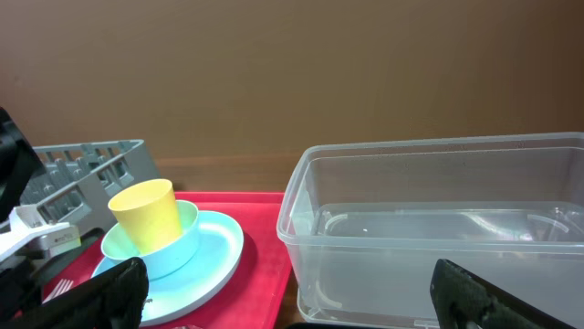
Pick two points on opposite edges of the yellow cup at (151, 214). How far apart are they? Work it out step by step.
True span ≈ 6.4 cm
Edges: (124, 228), (175, 202)
Span in the image = sqrt((175 - 124)^2 + (228 - 202)^2) = 57 px
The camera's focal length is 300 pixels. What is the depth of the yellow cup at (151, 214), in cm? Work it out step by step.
Depth = focal length * true span / span in the image = 300 * 6.4 / 57 = 33.7 cm
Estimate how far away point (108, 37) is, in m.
0.614
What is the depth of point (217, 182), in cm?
56.7
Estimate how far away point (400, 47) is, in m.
0.505
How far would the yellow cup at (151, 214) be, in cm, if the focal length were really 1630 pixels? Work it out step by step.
Depth = focal length * true span / span in the image = 1630 * 6.4 / 57 = 183.0 cm
